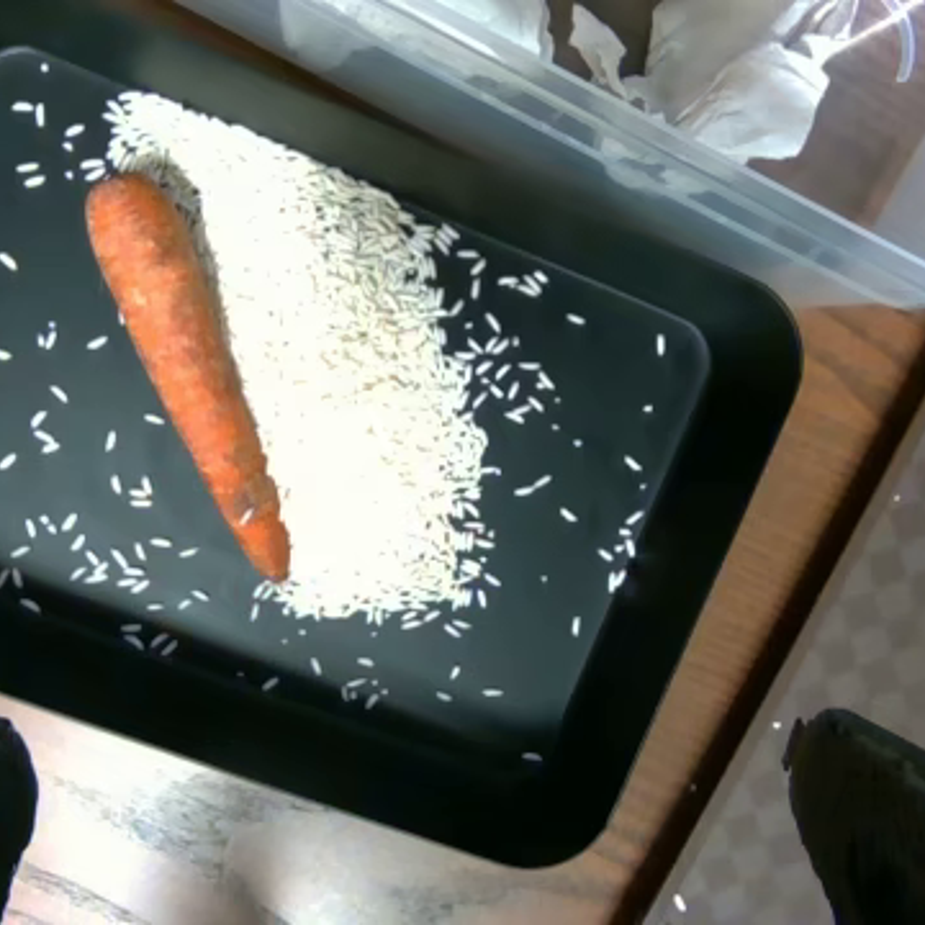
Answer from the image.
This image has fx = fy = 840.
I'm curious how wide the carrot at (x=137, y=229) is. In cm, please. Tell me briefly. Edge to edge, the carrot at (x=137, y=229) spans 2.4 cm.
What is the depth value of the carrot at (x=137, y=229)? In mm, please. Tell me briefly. Looking through the camera, the carrot at (x=137, y=229) is about 235 mm away.
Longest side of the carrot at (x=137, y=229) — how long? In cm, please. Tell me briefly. The maximum extent of the carrot at (x=137, y=229) is roughly 12.9 cm.
